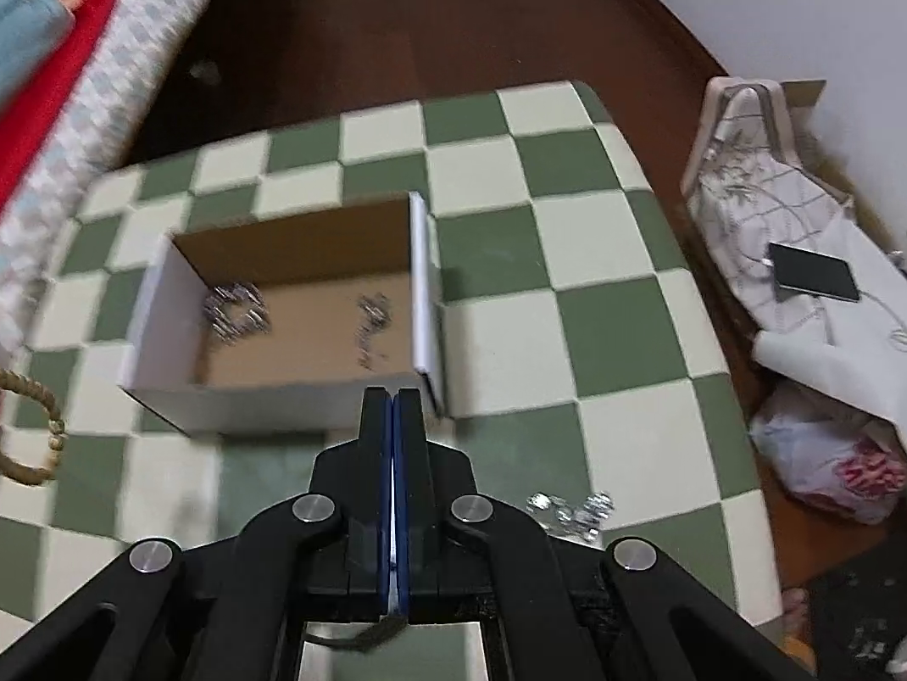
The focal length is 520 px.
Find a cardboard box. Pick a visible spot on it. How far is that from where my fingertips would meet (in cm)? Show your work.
Where the fingertips would meet: pixel (395, 413), depth ≈ 12.9 cm
Cardboard box: pixel (353, 253), depth ≈ 35.8 cm
Forward = object depth − fingertip depth = 35.8 − 12.9 = 22.9 cm
Right of the fingertips ≈ -2.6 cm
Down from the fingertips ≈ -4.7 cm
Total distance = √(forward² + right² + down²) = √(22.9² + (-2.6)² + (-4.7)²) = 23.5 cm
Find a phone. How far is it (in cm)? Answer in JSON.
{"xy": [801, 272], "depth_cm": 53.2}
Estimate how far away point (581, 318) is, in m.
0.320
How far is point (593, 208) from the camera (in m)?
0.371
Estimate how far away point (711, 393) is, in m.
0.271
